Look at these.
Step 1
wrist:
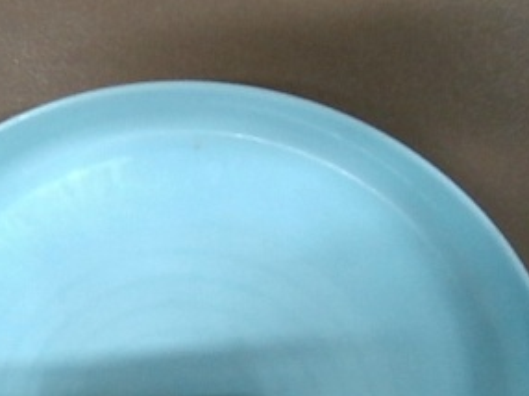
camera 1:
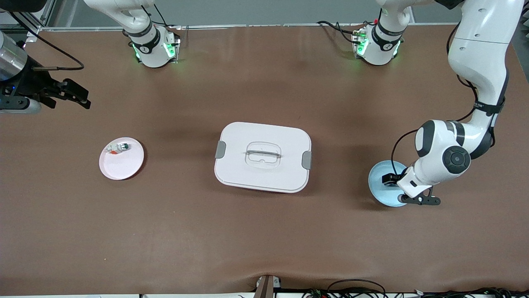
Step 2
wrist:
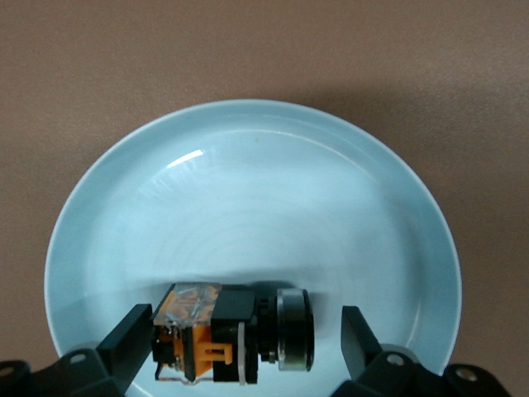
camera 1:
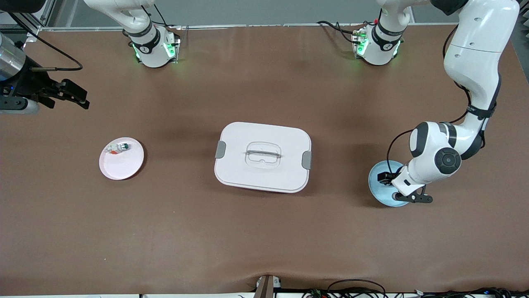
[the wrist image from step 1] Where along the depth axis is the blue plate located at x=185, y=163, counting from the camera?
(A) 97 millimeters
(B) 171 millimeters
B
